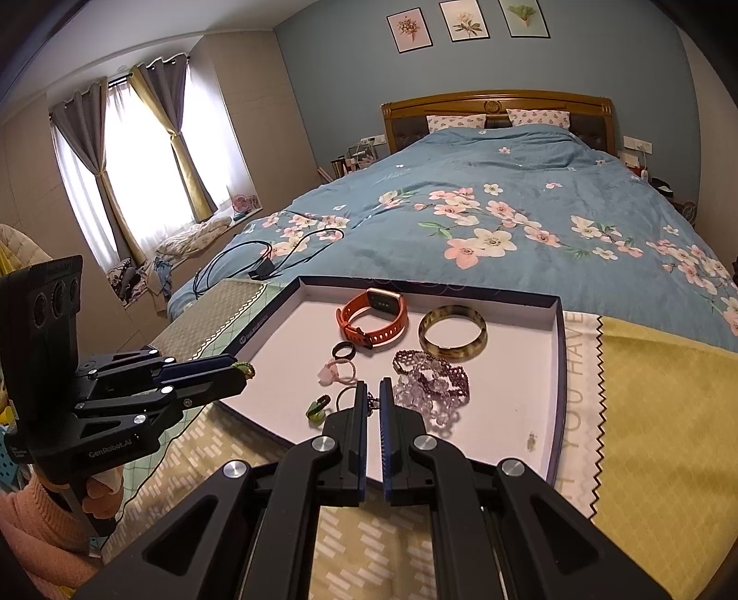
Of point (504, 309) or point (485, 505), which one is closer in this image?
point (485, 505)

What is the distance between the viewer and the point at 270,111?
6.566 ft

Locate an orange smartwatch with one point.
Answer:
(376,321)

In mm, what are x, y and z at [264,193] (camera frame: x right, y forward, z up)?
(-955, 2247, 1134)

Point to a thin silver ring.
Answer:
[346, 397]

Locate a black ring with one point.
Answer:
(345,351)

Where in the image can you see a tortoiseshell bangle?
(453,332)

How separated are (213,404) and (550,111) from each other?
7.008 feet

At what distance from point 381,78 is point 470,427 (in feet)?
8.465

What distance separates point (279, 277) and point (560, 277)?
590mm

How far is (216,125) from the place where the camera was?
180.7 cm

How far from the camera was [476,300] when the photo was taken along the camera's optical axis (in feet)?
0.828

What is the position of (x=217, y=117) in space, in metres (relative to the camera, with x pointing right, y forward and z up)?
(-1.339, 1.743, 1.768)

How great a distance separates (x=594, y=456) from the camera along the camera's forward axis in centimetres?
12.9

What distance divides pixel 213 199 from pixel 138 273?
3.405 ft

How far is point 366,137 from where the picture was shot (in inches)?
86.34

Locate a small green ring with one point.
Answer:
(318,409)

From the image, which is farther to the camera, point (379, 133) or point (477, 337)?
point (379, 133)

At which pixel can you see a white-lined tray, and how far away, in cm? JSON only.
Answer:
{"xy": [517, 416], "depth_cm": 17.4}

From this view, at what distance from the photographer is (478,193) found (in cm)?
69.6

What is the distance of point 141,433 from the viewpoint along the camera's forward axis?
0.092 metres

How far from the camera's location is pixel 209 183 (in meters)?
2.084

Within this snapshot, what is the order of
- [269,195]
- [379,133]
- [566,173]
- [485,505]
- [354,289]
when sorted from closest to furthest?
1. [485,505]
2. [354,289]
3. [566,173]
4. [379,133]
5. [269,195]
